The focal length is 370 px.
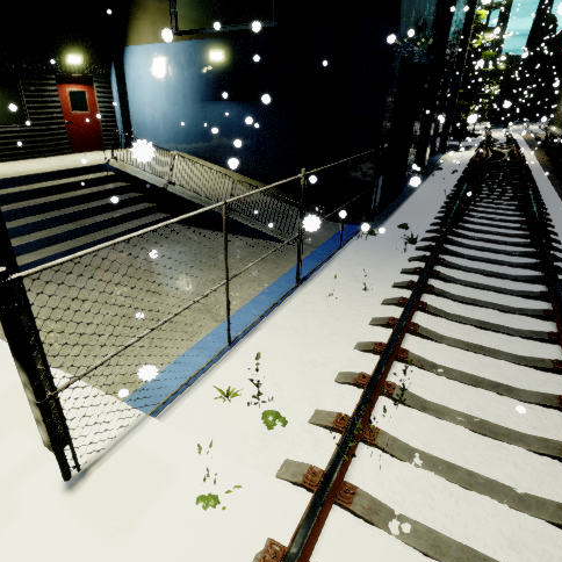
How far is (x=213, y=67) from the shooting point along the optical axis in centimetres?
1223

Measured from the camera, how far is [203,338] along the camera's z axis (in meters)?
5.49

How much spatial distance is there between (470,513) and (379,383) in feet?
4.98

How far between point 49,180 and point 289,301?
25.4 feet

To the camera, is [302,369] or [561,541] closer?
[561,541]

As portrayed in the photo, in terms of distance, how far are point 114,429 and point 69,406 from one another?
0.69 meters

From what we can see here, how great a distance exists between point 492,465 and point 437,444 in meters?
0.49

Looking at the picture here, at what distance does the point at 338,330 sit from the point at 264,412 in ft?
7.17

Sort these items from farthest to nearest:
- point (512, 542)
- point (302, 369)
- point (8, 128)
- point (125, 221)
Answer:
point (8, 128) → point (125, 221) → point (302, 369) → point (512, 542)

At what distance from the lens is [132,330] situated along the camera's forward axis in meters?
5.61

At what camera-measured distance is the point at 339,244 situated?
944cm

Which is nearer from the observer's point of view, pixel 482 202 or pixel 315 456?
pixel 315 456

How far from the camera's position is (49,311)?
6014 mm

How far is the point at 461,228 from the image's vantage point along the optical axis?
34.4 ft

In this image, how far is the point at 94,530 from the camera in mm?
2810

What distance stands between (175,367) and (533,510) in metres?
3.95

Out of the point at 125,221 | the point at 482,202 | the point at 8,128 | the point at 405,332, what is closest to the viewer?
the point at 405,332

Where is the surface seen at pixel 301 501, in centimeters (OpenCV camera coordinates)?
(16, 187, 313)

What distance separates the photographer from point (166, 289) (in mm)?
6888

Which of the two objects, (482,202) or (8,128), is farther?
(482,202)

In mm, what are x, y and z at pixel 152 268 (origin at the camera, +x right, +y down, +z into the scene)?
(-2744, -248, 7744)

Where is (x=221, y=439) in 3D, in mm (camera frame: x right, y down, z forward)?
(-637, 1668, 3838)

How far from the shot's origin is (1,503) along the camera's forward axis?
9.71 ft
